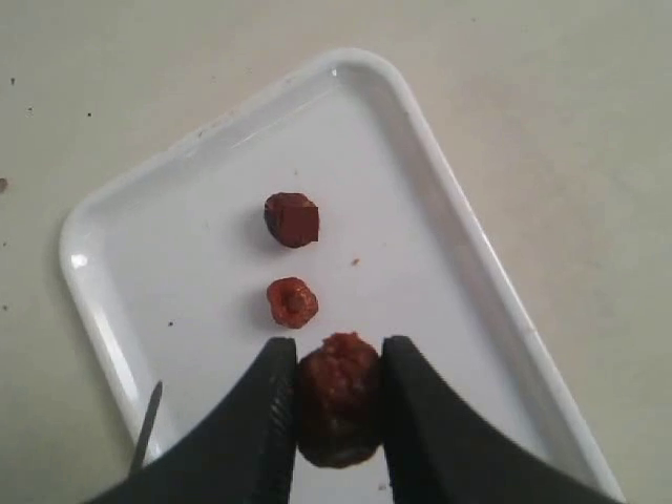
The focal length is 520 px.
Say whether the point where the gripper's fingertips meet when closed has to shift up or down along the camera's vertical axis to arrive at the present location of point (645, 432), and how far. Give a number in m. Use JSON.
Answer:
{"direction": "down", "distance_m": 0.048}

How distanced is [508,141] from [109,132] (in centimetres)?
20.0

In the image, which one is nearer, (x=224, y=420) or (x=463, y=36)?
(x=224, y=420)

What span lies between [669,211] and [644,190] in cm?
1.2

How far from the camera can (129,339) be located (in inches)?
10.59

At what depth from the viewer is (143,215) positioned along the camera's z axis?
0.267m

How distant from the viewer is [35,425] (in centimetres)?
28.7

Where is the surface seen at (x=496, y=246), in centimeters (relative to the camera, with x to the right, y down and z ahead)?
(7.1, 0.6, 22.6)

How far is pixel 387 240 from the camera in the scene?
236 mm

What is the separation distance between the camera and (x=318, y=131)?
24.4 centimetres

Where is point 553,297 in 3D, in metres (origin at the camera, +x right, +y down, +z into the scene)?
(0.093, 0.028, 0.220)

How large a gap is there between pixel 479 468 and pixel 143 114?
0.249 m

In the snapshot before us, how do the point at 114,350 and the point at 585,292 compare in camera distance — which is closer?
the point at 585,292

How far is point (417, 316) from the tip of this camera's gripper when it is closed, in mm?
119

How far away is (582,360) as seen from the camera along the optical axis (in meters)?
0.217

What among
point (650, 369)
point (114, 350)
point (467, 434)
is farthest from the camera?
point (114, 350)

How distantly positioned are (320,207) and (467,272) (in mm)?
73

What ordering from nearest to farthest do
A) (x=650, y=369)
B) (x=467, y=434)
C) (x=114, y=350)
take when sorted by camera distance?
(x=467, y=434), (x=650, y=369), (x=114, y=350)

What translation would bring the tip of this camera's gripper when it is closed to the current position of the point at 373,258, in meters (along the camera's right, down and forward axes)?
(0.016, -0.021, 0.118)

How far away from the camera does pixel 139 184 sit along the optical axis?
263 mm

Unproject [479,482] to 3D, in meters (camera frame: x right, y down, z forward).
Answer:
(0.018, 0.031, 0.064)

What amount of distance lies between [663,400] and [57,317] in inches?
11.50

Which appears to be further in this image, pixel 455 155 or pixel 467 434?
pixel 455 155

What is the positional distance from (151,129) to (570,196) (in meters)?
0.202

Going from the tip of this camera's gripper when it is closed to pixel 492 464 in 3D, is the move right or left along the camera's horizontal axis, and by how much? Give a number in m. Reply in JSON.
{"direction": "right", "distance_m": 0.019}

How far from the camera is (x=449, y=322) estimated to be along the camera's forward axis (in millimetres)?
230

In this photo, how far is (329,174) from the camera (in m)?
0.243
